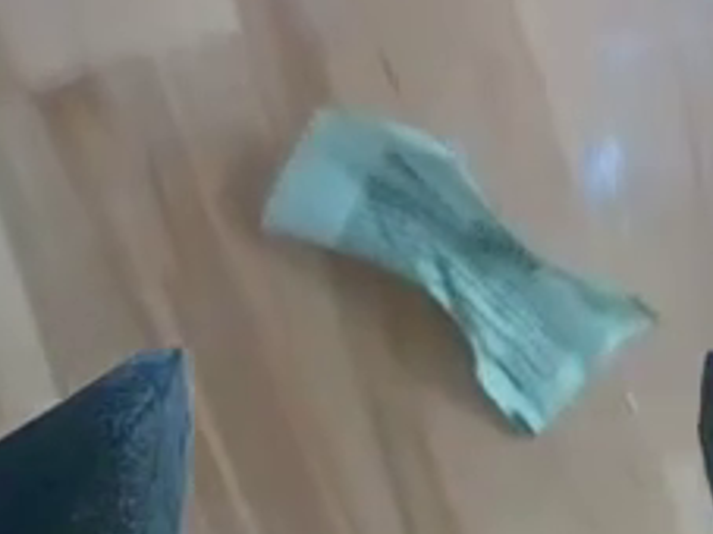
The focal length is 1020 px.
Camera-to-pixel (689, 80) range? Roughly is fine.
170 mm

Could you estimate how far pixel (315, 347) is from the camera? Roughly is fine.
163 mm

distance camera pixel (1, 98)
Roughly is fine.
156 mm

